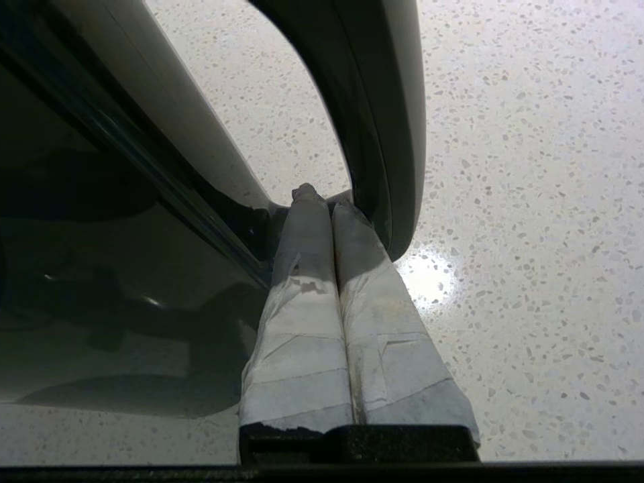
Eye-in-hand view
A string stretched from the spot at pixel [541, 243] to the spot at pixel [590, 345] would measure 5.3cm.
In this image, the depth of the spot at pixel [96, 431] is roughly 21.5cm.
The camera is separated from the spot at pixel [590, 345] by 20.0cm.
